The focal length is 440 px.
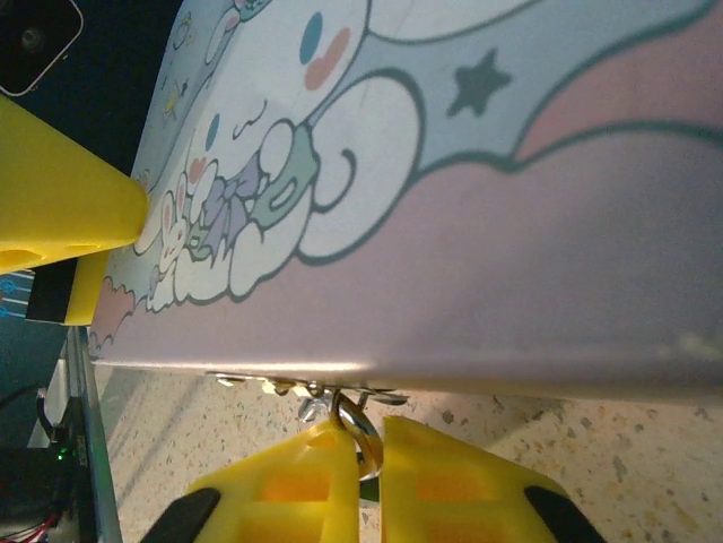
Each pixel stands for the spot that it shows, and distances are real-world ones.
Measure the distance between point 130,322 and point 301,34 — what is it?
70 millimetres

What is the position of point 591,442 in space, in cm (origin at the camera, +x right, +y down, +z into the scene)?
(4.7, 3.4, 9.0)

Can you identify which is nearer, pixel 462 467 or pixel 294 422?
pixel 462 467

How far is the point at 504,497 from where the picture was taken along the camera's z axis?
0.061 m

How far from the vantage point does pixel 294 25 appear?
0.214 ft

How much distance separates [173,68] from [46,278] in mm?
105

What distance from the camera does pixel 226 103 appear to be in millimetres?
83

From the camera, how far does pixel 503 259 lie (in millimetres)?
30

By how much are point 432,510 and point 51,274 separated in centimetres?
18.5

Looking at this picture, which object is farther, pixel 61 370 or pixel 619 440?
pixel 61 370

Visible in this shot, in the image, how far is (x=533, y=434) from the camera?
99 millimetres

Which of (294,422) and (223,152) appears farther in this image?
(294,422)

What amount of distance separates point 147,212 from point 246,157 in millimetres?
59

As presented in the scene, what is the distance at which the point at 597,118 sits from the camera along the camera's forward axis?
2.8 centimetres

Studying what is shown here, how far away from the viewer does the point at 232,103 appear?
0.080m

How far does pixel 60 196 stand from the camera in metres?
0.099

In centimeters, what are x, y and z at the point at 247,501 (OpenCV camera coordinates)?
(-1.6, 3.1, 6.1)
